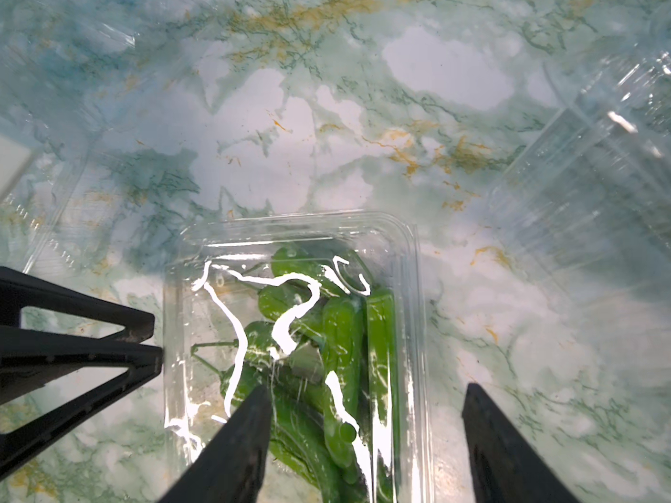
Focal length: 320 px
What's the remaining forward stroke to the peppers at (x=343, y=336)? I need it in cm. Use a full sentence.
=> Looking down the gripper's axis, the fingertips are behind the peppers at (x=343, y=336) by 6.7 cm.
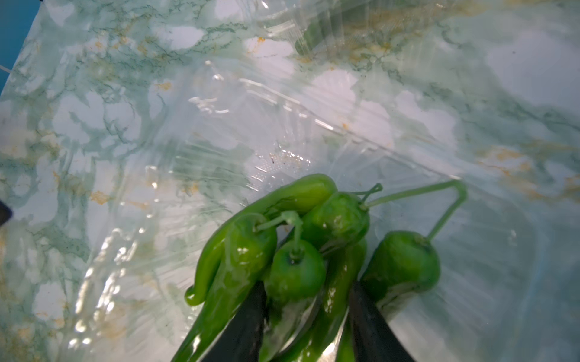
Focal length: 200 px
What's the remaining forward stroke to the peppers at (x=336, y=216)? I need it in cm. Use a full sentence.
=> Looking down the gripper's axis, the fingertips are behind the peppers at (x=336, y=216) by 1.4 cm.
